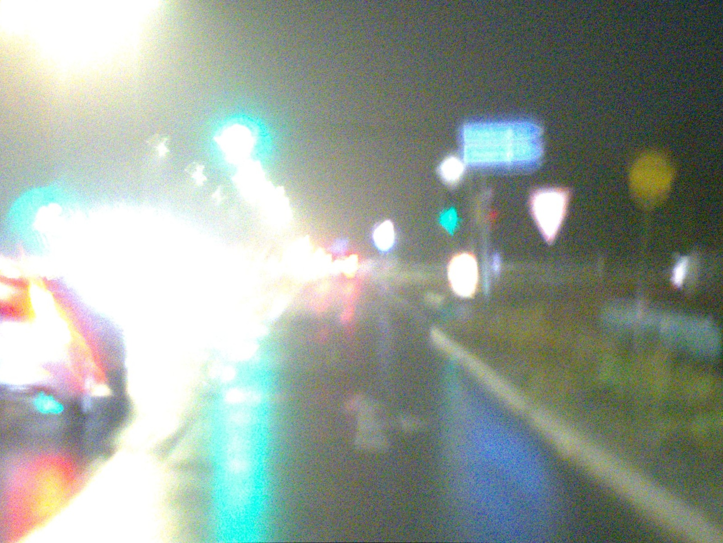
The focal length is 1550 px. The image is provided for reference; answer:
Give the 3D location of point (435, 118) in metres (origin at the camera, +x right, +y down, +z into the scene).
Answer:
(2.33, -4.76, 48.64)

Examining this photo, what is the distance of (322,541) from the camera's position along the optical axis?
8.39 m

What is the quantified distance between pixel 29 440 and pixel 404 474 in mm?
3180

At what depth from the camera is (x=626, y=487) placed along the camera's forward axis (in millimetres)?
10363

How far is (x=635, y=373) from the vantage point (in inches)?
625

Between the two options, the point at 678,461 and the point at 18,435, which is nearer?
the point at 678,461

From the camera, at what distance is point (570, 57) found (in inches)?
1896

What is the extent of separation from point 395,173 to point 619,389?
34.1m

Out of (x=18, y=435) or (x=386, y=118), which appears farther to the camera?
(x=386, y=118)

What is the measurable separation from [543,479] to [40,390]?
37.3 m

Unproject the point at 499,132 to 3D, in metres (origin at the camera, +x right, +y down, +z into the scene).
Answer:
(4.32, -4.33, 48.60)

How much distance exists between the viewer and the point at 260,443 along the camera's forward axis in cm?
1287

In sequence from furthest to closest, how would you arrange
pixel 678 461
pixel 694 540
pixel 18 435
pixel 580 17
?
1. pixel 580 17
2. pixel 18 435
3. pixel 678 461
4. pixel 694 540

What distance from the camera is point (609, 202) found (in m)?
48.7

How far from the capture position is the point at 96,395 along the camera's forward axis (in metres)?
13.6

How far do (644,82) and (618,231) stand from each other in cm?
469

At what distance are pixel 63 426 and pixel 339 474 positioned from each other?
3.07 meters

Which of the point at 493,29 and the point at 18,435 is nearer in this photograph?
the point at 18,435

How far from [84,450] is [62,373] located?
0.80m

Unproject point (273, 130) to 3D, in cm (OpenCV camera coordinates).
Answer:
(-285, -451, 5006)

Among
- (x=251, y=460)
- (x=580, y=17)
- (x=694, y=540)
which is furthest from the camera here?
(x=580, y=17)

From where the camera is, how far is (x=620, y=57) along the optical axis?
47924 mm

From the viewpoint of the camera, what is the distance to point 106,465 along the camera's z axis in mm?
11125
